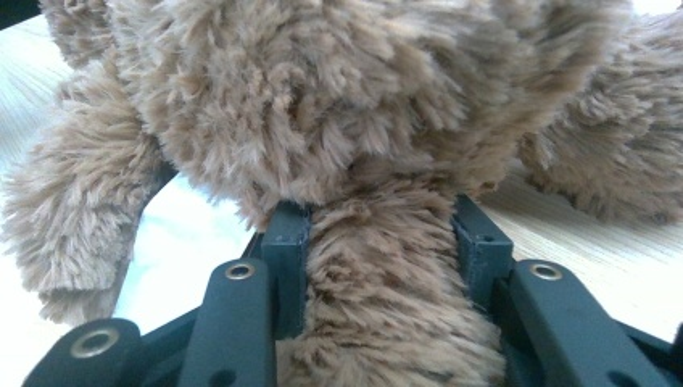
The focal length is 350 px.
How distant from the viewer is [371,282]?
77 mm

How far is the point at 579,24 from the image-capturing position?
0.225 feet

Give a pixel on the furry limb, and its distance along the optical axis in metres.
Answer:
[379, 308], 0.075 metres

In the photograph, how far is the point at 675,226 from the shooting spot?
12.8 centimetres

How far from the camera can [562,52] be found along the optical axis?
7.0 centimetres

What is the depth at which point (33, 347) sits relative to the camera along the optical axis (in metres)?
0.13

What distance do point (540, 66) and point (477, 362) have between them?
61 millimetres

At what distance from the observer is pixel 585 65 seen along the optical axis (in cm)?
7.1

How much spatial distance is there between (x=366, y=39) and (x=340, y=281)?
0.05 meters

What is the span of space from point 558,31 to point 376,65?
3.7 centimetres

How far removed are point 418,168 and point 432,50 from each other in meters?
0.03

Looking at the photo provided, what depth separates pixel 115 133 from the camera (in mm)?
110

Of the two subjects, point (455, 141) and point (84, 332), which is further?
point (455, 141)

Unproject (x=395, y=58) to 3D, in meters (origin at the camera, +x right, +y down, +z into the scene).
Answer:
(0.011, -0.026, 0.068)

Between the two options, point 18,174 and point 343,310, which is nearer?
point 343,310

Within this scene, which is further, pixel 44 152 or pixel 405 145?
pixel 44 152

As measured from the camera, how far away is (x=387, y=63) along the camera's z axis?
6.8 centimetres

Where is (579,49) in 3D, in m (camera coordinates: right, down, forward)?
(0.048, -0.029, 0.070)
